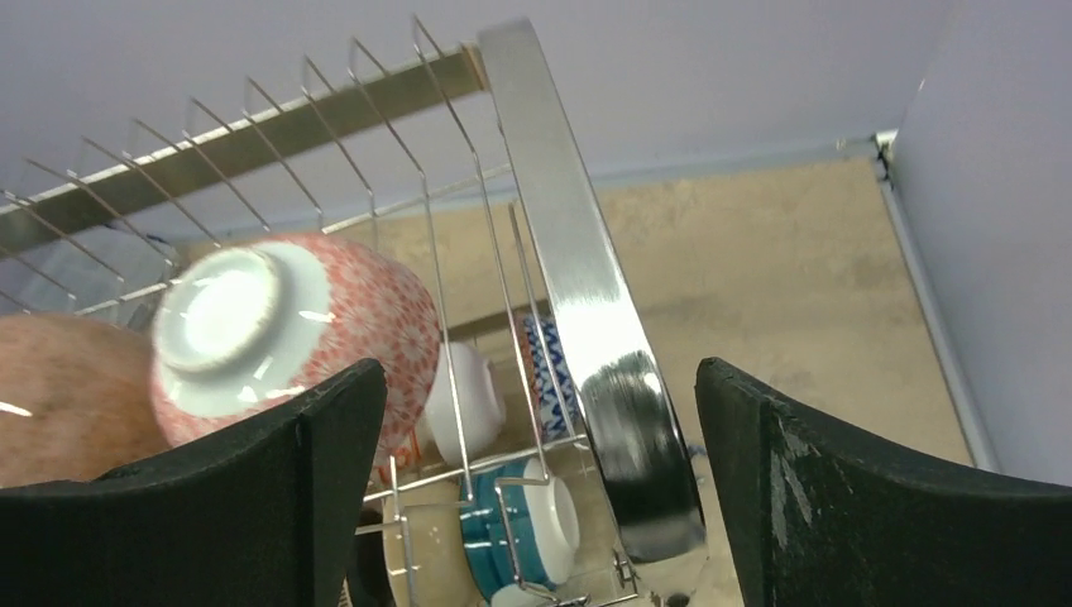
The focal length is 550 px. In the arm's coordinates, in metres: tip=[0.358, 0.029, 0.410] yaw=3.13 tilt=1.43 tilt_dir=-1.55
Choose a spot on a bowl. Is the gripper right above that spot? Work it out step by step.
Bowl: pixel (296, 304)
Spot straight below the gripper: (652, 552)
Gap right in the image ≈ -0.085 m
Gap up in the image ≈ 0.033 m
Image right, in the arm's axes = (cos(yaw), sin(yaw)) = (cos(3.13), sin(3.13)) = (-1.000, 0.012)
Image up, in the arm's axes = (-sin(yaw), cos(yaw)) = (-0.012, -1.000)
Move = gap right × image right + gap up × image up = -0.085 × (-1.000, 0.012) + 0.033 × (-0.012, -1.000) = (0.085, -0.034) m
New position = tip + move = (0.358, 0.029) + (0.085, -0.034) = (0.443, -0.005) m
Length of the move = √(0.085² + (-0.034)²) = 0.092 m
Lined up (within 0.02 m)? 0.092 ≥ 0.02, so no
